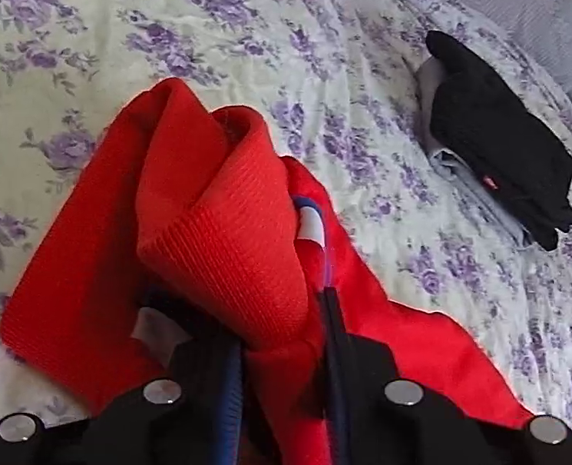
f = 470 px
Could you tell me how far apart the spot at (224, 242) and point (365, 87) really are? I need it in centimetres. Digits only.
40.2

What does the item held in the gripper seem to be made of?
Ribbed fabric

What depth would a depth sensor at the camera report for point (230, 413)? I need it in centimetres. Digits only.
8.0

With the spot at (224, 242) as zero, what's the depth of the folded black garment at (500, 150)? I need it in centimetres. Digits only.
40.4

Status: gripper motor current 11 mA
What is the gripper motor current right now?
The gripper motor current is 11 mA.

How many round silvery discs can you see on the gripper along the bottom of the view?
Four

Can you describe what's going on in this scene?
A dark gripper is holding a bunched-up piece of red clothing over a pale bedspread printed with purple flowers. Off to the upper right, a black folded garment rests on top of something grey.

